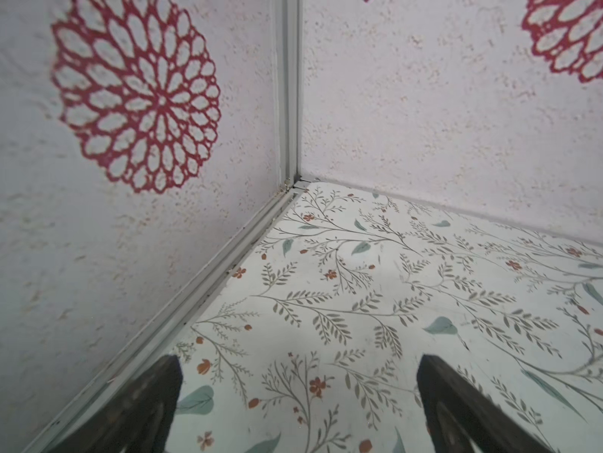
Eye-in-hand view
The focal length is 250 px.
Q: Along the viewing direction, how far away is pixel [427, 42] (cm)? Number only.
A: 34
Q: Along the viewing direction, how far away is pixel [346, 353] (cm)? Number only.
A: 23
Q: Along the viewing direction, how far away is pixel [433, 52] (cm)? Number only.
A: 34
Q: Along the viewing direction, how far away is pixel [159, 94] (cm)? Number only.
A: 24
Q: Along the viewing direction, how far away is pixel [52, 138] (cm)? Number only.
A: 18
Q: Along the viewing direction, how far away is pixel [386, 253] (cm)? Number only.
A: 32
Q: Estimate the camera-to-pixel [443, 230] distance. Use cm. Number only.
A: 36
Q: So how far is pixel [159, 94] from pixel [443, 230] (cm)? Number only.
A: 38
